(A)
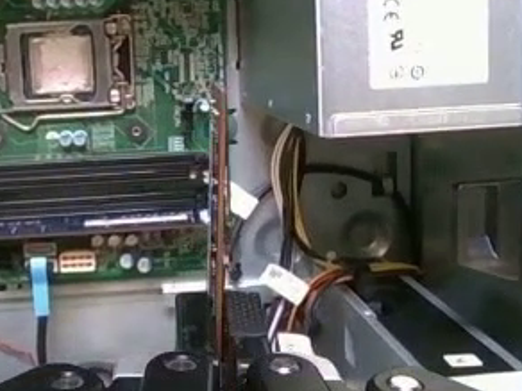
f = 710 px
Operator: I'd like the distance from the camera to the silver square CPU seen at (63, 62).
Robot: 35.6 centimetres, roughly.
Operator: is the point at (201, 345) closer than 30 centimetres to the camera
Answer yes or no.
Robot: yes
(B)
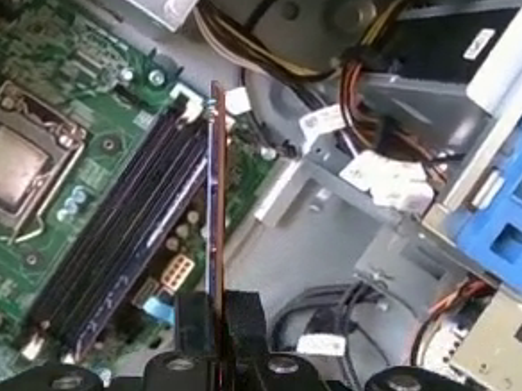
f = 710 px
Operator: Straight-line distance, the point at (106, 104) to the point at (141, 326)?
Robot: Estimated: 12.3 centimetres.
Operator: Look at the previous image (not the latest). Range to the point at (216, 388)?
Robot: Somewhere near 11.6 centimetres.
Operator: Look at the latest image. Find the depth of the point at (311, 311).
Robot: Looks like 42.3 centimetres.
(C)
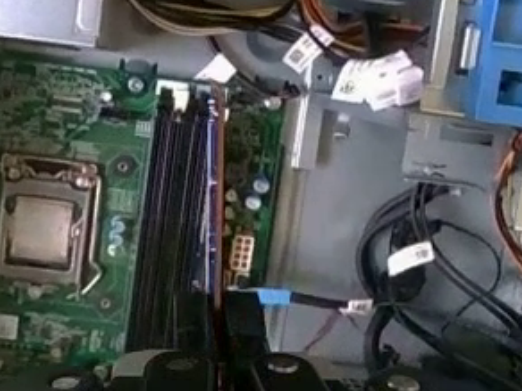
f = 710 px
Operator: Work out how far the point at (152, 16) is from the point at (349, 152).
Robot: Straight line: 13.4 centimetres.
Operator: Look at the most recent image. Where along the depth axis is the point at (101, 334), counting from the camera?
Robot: Looks like 38.2 centimetres.
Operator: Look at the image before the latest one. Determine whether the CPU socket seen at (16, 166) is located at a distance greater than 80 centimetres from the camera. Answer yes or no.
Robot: no
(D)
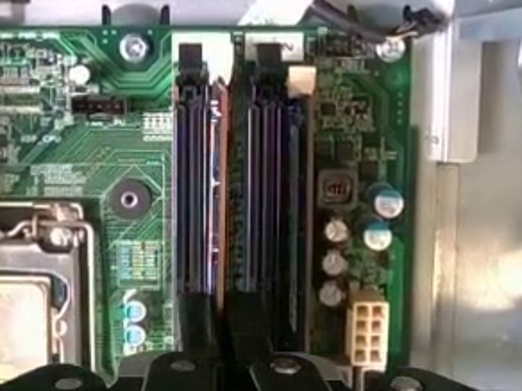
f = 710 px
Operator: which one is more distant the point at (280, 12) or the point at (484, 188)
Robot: I'd go with the point at (484, 188).
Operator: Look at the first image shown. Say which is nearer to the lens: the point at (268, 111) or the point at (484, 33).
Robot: The point at (484, 33) is nearer the lens.
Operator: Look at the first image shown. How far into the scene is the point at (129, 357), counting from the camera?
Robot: I'd estimate 42.0 centimetres.
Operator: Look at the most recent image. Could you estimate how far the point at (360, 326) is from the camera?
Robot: The point at (360, 326) sits about 20.8 centimetres away.
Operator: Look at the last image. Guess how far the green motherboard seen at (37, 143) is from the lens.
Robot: Close to 19.6 centimetres.
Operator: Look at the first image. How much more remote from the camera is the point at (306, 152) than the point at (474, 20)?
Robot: That's about 15.5 centimetres.
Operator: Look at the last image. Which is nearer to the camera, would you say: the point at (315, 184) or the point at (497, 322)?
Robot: Looks like the point at (315, 184).
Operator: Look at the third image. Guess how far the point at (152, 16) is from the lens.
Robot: Somewhere near 34.4 centimetres.
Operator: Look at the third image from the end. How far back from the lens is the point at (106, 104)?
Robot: It's 36.3 centimetres away.
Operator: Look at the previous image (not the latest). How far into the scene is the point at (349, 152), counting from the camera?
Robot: 40.1 centimetres or so.
